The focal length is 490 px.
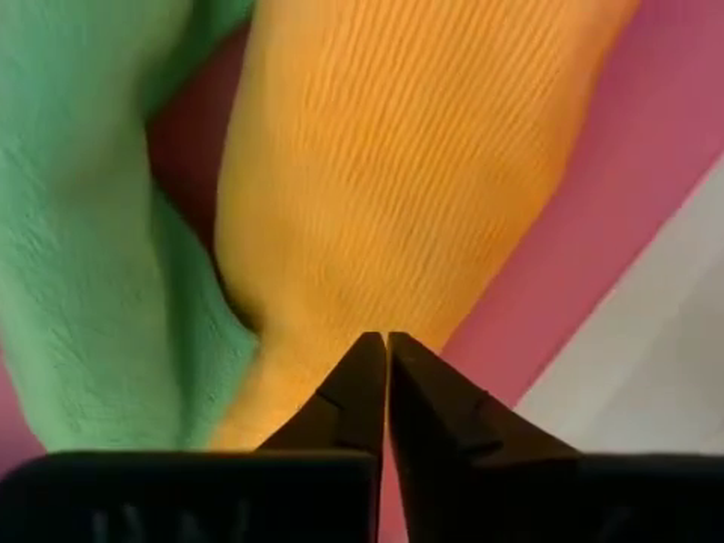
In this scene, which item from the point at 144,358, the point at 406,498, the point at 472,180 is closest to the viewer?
the point at 406,498

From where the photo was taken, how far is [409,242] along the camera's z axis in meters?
0.114

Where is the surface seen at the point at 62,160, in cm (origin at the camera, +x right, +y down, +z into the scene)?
(-6.8, -2.5, 10.8)

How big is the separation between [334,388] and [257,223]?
0.201ft

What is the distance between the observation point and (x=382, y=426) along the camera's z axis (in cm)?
6.7

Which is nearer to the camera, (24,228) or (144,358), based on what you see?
(24,228)

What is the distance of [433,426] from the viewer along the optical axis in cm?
7.0

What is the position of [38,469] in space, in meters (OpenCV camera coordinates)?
(-0.023, 0.014, 0.033)

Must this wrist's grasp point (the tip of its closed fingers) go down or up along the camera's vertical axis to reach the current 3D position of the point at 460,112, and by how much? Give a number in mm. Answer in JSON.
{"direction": "up", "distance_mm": 53}

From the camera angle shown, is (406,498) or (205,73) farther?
(205,73)

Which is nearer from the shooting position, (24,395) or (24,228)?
(24,228)

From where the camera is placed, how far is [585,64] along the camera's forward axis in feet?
0.339

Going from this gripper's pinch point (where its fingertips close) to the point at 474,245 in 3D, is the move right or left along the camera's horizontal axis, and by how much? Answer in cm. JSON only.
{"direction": "right", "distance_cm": 2.1}

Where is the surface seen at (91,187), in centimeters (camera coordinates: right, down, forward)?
(-6.5, -2.0, 11.4)

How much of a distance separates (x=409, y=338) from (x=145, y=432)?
0.295ft

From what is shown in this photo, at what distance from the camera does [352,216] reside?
0.113m

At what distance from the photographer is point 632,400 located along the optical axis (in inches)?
7.59

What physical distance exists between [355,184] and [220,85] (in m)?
0.060

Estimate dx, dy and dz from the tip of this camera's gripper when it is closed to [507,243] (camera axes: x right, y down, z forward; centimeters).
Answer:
(3.0, -2.7, 1.1)

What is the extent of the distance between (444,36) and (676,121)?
92 millimetres

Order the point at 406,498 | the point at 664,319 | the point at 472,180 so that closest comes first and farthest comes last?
the point at 406,498, the point at 472,180, the point at 664,319

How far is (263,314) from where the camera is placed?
0.136 metres

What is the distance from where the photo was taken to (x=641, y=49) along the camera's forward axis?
0.138 meters

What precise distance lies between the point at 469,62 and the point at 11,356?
13.9 cm

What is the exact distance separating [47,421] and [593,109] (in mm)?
183

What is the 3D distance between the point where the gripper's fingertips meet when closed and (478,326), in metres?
0.078

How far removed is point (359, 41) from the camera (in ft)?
0.316
